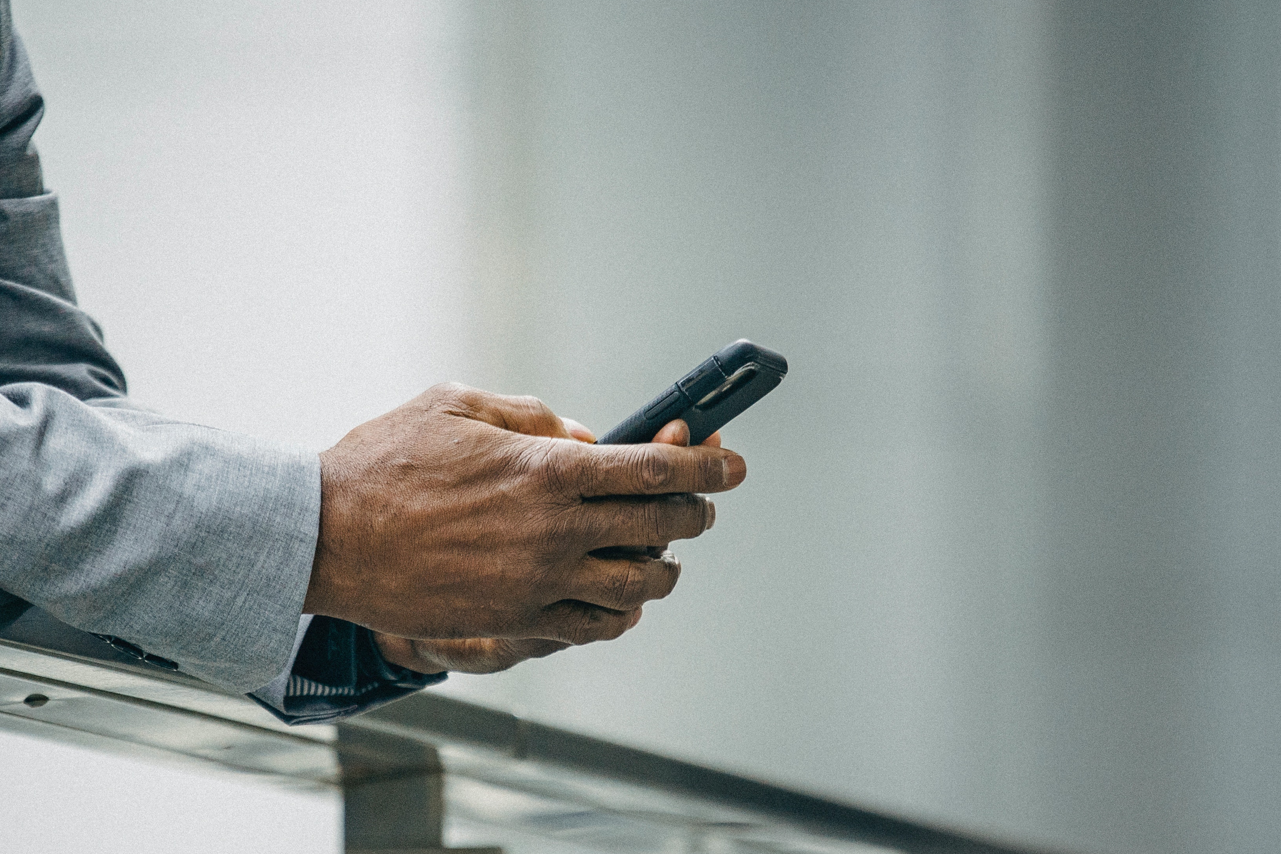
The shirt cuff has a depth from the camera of 96.7 cm.
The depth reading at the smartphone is 88.5 cm.
